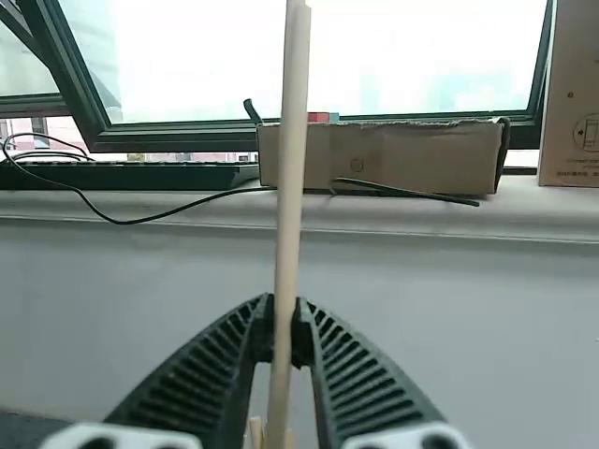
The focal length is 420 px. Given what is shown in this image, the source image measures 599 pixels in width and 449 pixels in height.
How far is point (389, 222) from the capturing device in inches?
12.91

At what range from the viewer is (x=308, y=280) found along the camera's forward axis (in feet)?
1.277

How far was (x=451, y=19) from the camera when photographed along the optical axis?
0.634m

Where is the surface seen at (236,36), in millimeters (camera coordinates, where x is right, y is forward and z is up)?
(-127, 725, 322)

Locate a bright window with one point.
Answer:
(402, 48)

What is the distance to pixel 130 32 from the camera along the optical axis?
0.754 metres

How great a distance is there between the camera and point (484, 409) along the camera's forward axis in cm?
36.4

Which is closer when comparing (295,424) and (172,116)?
(295,424)

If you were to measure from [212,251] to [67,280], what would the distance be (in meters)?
0.181

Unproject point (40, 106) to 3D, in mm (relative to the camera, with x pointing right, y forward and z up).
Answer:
(-609, 955, 269)

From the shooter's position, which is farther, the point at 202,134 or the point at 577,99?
the point at 202,134

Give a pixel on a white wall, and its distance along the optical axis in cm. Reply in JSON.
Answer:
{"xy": [449, 319], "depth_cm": 35.9}

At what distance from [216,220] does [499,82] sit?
0.532 m

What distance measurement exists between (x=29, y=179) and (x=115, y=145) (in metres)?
0.474

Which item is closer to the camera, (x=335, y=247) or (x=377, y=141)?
(x=377, y=141)

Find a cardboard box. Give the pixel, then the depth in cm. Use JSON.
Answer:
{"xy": [384, 159], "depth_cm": 31.9}

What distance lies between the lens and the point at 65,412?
1.645ft

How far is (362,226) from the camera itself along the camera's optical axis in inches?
13.25

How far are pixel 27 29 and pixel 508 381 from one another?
0.916 meters

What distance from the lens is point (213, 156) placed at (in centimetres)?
80.5
